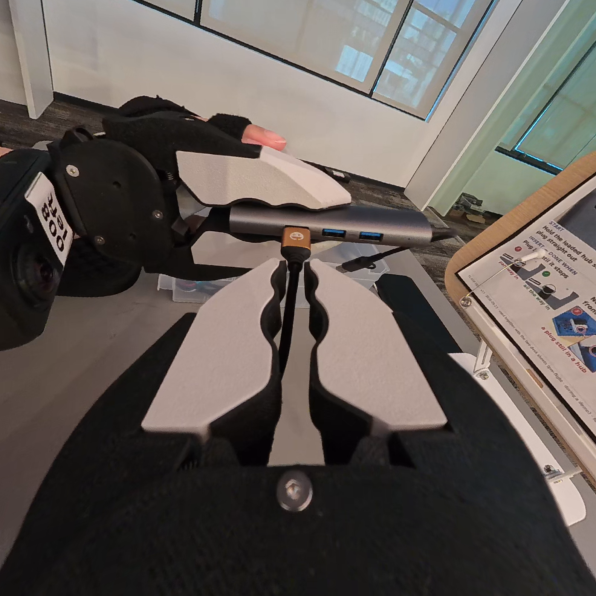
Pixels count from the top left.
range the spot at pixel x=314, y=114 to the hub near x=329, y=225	2.99 m
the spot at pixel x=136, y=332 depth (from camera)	0.34 m
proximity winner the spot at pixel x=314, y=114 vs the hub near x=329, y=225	The hub near x=329, y=225
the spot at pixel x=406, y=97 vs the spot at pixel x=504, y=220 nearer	The spot at pixel x=504, y=220
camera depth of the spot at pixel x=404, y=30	2.40 m
